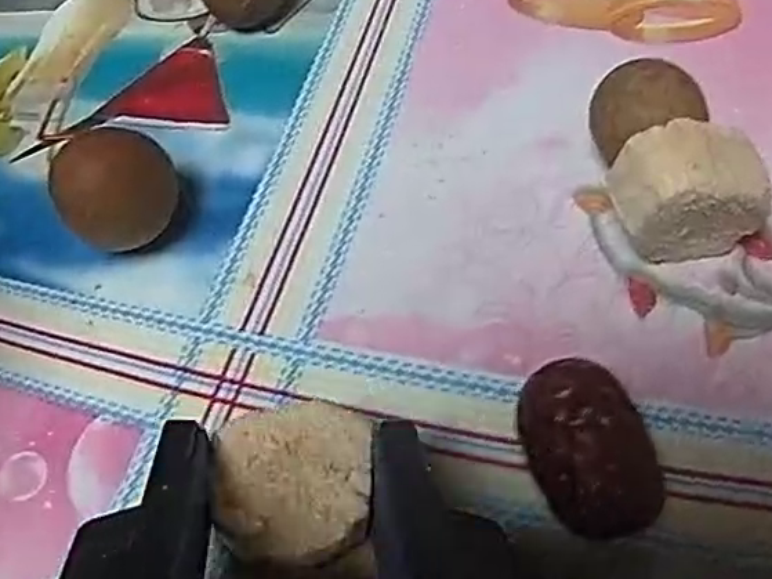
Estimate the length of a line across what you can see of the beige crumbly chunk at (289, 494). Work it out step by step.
Actual size ≈ 2.4 cm
Edge pixels: (285, 566), (296, 402)
Size in pixels = √((296 - 285)² + (566 - 402)²) = 164 px
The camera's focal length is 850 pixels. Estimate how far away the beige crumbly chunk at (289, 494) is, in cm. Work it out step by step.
Distance from the camera = focal length · actual size / size in pixels = 850 · 2.4 / 164 = 12.4 cm
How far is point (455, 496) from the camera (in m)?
0.12
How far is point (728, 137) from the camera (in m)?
0.13
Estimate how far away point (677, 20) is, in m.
0.17
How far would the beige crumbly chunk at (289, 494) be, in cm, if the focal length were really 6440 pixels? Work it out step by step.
Distance from the camera = focal length · actual size / size in pixels = 6440 · 2.4 / 164 = 94.2 cm
